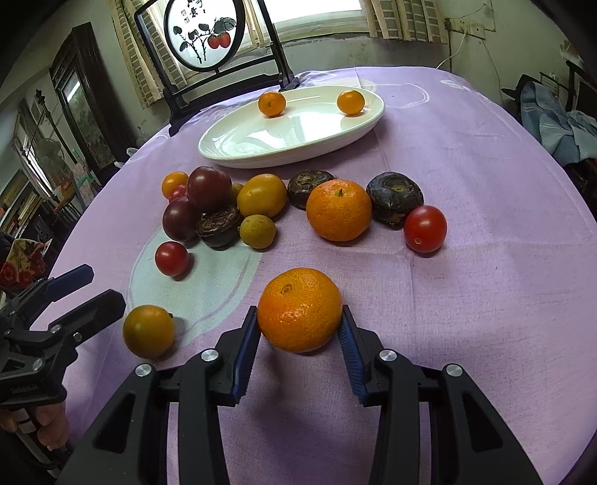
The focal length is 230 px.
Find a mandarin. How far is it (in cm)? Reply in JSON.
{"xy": [300, 309], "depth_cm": 9.7}
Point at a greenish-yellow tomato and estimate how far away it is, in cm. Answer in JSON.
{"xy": [149, 331], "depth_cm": 11.9}
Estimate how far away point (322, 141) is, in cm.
18.7
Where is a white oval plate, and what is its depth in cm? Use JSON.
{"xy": [223, 149], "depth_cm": 28.8}
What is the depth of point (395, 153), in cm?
20.4
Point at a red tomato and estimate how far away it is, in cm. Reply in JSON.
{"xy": [425, 228], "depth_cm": 12.1}
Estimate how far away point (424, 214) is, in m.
0.12
